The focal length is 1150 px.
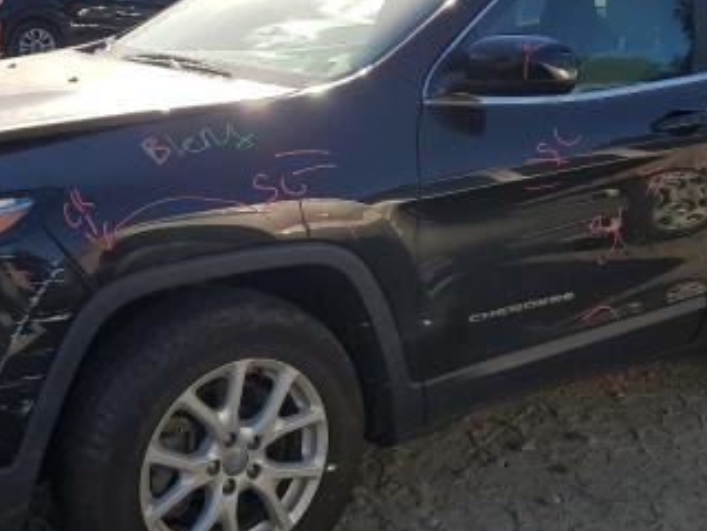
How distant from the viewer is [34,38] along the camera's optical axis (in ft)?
47.5

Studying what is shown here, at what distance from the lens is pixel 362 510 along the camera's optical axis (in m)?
3.49

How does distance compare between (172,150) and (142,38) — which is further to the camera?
(142,38)

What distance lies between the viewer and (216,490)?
2.86 meters

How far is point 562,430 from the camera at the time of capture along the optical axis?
4.05 meters

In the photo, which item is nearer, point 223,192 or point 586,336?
point 223,192

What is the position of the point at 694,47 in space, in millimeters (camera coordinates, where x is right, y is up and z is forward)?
(1092, 698, 3676)

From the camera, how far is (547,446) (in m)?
3.94

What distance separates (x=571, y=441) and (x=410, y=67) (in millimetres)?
1561

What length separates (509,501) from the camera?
11.7 feet

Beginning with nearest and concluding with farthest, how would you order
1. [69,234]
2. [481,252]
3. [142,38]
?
[69,234], [481,252], [142,38]

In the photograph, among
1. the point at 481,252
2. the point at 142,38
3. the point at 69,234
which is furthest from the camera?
the point at 142,38

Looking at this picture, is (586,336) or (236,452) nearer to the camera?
(236,452)

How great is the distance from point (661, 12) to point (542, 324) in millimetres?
1108

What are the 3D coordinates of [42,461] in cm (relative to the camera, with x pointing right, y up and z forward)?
(-73, -46, 271)

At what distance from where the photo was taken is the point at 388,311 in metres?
3.02

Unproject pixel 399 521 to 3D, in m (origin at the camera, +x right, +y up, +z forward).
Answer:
(0.14, -0.75, 3.43)

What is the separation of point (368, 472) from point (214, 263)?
1233mm

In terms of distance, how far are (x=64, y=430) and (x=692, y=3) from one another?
2.37 metres

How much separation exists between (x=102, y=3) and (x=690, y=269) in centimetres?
1255

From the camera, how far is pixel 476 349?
3217mm

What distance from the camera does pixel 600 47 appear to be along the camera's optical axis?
3.51 meters

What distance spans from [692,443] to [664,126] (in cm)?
117
